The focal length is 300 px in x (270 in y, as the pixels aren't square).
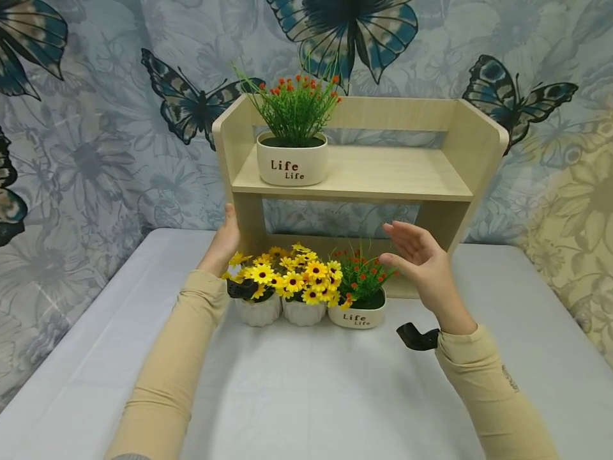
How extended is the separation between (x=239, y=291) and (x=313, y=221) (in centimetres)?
40.2

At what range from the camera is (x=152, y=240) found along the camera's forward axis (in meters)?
0.82

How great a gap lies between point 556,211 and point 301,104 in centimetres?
62.3

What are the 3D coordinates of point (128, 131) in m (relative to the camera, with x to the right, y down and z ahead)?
(-0.390, -0.239, 0.657)

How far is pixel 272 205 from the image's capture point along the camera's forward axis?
792 millimetres

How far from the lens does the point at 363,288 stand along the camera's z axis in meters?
0.54

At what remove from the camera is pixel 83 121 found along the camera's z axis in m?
0.62

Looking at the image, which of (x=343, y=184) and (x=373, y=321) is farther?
(x=373, y=321)

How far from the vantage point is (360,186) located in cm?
48.6

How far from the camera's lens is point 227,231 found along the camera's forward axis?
19.11 inches

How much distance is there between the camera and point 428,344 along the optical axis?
401 millimetres

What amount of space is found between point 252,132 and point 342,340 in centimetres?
48.7

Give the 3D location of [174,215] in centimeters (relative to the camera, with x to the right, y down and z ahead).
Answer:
(-36.3, -4.4, 82.0)

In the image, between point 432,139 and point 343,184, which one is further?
point 432,139

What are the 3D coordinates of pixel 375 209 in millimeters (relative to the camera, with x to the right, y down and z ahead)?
(174, -57, 751)

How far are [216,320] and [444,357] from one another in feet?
1.01

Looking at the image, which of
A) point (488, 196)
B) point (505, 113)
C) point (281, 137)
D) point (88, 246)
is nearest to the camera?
point (281, 137)

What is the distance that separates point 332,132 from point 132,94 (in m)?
0.41

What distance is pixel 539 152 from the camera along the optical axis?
65.2 centimetres

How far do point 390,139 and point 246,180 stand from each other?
0.33 metres

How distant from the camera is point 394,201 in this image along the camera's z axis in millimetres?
715

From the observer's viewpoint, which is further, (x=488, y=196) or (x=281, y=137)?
(x=488, y=196)

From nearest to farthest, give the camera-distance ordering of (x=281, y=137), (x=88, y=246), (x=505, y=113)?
(x=281, y=137) → (x=505, y=113) → (x=88, y=246)
